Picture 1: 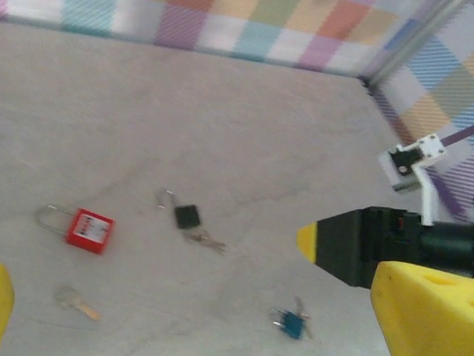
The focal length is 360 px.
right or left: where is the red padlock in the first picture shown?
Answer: left
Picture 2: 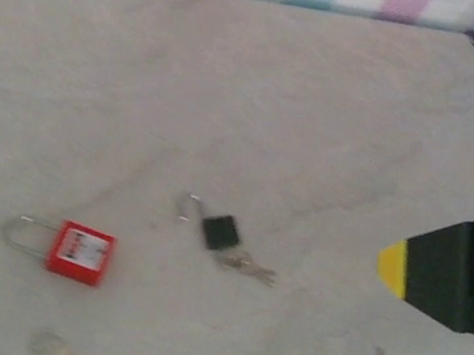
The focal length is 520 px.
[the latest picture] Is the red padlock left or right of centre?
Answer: left
